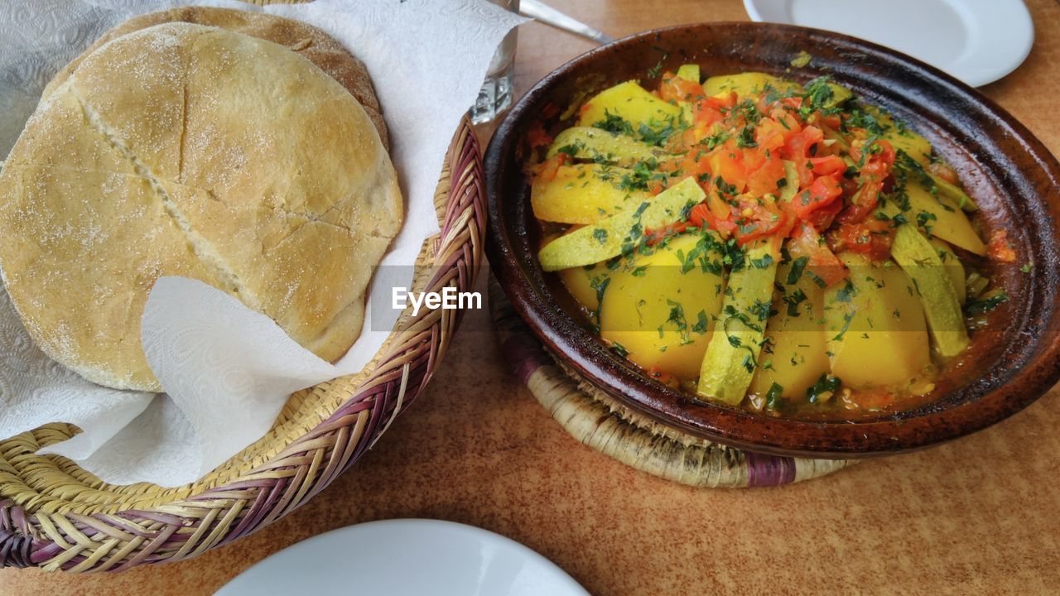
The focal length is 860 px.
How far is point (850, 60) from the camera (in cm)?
49.3
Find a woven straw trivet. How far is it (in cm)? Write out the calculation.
Pixel: (635, 427)
Opposite edges: (502, 351), (822, 475)
Apparent span = √((822 - 502)² + (475 - 351)²) = 343 px
Real span ≈ 16.8 cm
Distance from the camera = focal length · real span / apparent span = 860 · 16.8 / 343 = 42.1 cm
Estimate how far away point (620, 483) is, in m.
0.420
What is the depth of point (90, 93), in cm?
40.4
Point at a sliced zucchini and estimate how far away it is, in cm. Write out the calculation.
Pixel: (739, 327)
Opposite edges: (718, 401), (767, 240)
Apparent span = √((767 - 718)² + (401 - 240)²) = 168 px
Real span ≈ 7.6 cm
Distance from the camera = focal length · real span / apparent span = 860 · 7.6 / 168 = 38.9 cm
